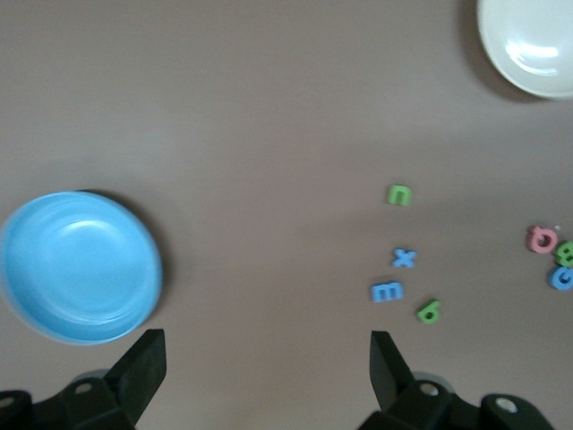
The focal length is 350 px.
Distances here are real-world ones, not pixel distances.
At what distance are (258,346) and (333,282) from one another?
0.450 ft

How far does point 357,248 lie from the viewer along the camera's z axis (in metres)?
0.451

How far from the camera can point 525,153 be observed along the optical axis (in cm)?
42.8

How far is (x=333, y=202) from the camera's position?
1.437 feet

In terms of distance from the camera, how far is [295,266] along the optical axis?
454mm

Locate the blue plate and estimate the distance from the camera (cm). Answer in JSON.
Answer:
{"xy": [80, 268], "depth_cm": 44.7}

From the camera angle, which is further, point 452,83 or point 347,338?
point 347,338

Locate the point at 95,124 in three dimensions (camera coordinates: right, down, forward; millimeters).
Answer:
(-234, -114, 416)

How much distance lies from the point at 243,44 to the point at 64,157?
10.12 inches

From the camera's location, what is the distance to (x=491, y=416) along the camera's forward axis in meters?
0.092

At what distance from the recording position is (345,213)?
0.441 metres

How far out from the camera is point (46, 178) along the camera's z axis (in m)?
0.429

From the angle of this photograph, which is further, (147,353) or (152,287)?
(152,287)

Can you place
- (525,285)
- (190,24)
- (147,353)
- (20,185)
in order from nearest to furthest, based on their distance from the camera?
(147,353), (190,24), (20,185), (525,285)

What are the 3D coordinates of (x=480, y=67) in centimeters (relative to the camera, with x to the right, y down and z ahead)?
(22.6, -17.9, 40.7)

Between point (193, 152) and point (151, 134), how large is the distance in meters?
0.054

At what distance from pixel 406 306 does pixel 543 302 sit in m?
0.187

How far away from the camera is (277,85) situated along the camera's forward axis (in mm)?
409
